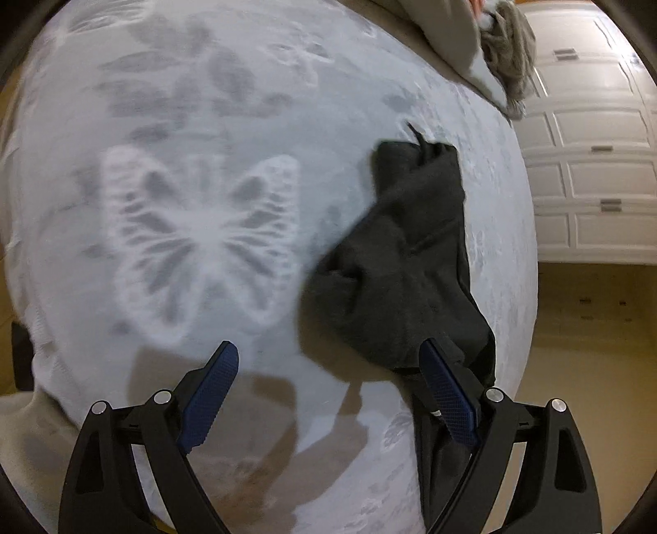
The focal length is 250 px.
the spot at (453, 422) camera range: 7 cm
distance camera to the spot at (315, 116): 14 cm
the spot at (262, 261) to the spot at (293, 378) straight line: 7 cm
